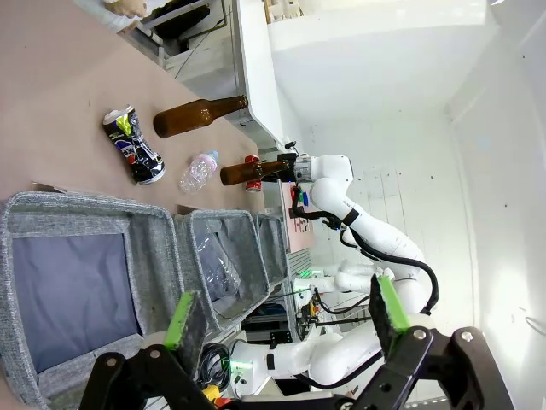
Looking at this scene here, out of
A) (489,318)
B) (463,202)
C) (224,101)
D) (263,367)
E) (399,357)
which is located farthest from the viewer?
(463,202)

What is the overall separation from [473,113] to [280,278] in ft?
8.518

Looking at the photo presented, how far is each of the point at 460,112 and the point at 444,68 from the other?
0.840 meters

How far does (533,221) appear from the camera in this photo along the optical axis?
5.732ft

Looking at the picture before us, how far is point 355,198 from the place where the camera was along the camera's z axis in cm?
357.4

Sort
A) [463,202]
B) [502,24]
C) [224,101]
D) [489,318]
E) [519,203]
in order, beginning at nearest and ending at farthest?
[224,101], [502,24], [519,203], [489,318], [463,202]

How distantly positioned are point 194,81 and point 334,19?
3.612 ft

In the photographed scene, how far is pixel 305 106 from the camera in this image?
3.019 metres

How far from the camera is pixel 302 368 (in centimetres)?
90.9

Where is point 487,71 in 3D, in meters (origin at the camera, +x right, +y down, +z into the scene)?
(1.744, -1.122, 1.905)

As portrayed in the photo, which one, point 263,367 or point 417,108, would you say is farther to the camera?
point 417,108

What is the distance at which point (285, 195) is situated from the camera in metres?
2.146

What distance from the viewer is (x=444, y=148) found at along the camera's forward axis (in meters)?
3.208

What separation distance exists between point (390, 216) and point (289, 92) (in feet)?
6.042

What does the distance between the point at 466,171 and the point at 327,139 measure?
5.602 feet

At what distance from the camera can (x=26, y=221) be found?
27.3 cm

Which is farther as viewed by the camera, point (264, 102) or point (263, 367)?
point (264, 102)

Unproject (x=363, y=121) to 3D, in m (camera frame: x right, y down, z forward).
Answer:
(1.089, -1.061, 3.538)

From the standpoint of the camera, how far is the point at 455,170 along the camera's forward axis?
124.93 inches

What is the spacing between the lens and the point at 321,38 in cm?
180.2

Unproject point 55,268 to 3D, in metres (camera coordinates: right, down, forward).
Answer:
(-0.266, 0.072, 0.310)

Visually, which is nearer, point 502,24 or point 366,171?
point 502,24

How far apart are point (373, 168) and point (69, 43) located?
3.500m
